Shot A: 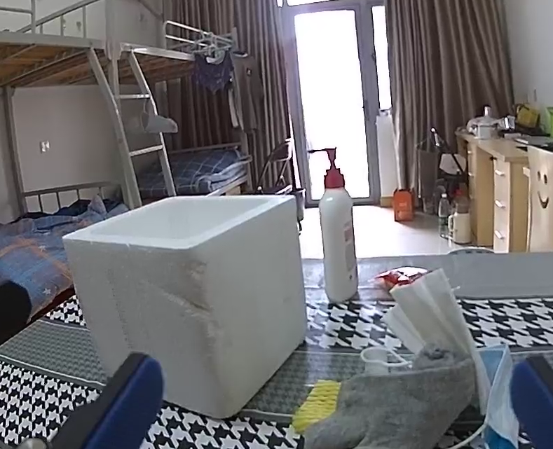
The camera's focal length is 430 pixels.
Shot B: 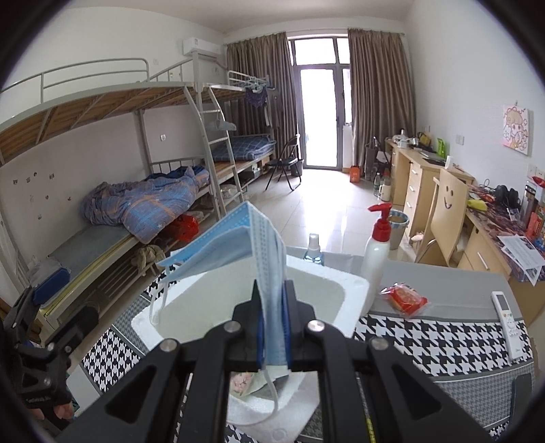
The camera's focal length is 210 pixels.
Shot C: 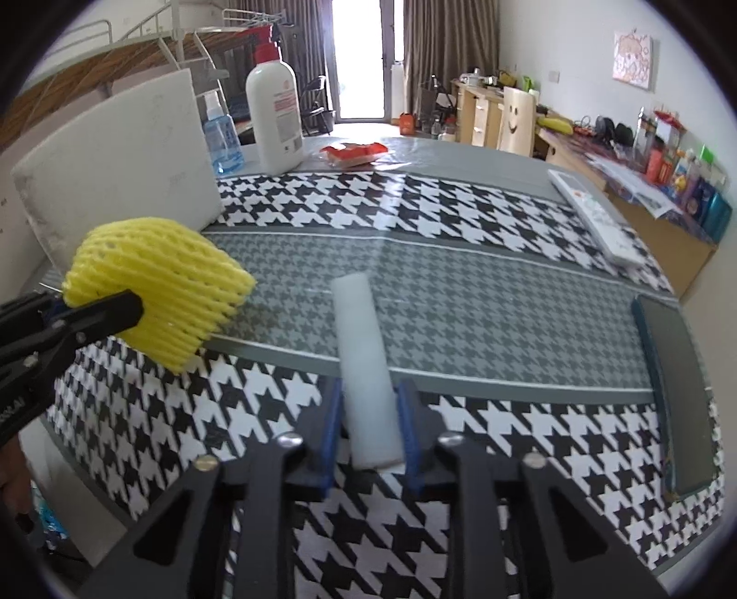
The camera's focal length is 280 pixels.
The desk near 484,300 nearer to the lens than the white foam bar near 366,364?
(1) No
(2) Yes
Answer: (1) No
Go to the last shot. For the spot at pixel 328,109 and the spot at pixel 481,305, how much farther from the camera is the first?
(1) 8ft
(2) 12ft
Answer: (1) 8ft
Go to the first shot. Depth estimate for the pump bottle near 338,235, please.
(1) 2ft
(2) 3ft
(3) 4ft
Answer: (1) 2ft
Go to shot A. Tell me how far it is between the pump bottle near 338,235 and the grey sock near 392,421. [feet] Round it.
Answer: 1ft
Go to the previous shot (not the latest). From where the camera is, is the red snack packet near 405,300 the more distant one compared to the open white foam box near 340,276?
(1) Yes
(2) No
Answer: (1) Yes
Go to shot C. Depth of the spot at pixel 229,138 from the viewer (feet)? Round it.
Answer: 1ft
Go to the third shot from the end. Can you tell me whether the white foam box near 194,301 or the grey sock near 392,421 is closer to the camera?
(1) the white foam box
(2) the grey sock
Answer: (2) the grey sock
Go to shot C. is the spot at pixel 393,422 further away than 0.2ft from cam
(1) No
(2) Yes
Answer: (2) Yes
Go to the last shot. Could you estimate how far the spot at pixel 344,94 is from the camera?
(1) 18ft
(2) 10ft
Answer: (2) 10ft
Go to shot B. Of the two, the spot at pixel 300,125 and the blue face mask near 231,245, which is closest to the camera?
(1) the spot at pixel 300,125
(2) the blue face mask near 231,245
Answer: (2) the blue face mask near 231,245
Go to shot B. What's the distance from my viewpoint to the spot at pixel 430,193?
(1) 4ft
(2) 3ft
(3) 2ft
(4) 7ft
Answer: (1) 4ft
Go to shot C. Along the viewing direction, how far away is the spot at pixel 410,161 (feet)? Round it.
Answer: 1ft
